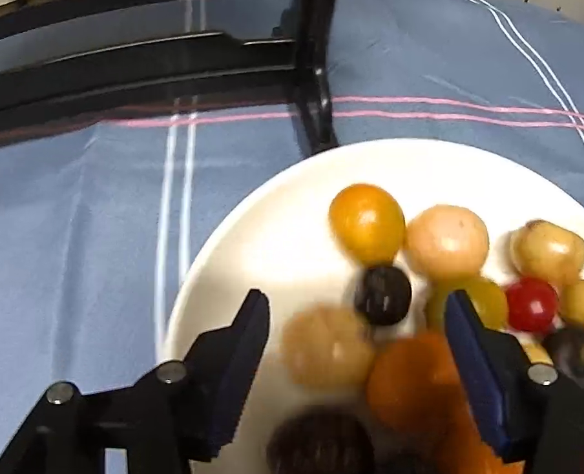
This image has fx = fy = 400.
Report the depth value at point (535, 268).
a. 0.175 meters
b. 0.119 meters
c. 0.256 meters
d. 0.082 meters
a.
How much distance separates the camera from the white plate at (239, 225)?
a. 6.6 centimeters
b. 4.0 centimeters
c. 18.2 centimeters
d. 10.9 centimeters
c.
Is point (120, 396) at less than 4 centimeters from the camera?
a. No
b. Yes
a.
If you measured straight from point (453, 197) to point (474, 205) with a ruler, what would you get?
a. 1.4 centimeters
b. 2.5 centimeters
a.
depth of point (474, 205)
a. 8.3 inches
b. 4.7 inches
a.
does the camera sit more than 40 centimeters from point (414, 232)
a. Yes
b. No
b.
